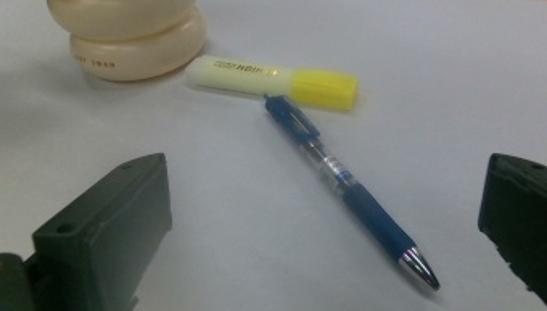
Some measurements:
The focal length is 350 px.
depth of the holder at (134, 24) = 23.0 centimeters
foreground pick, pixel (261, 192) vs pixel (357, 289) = pixel (357, 289)
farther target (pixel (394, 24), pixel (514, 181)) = pixel (394, 24)
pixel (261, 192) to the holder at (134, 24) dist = 14.4 centimeters
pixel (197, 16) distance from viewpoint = 27.1 centimeters
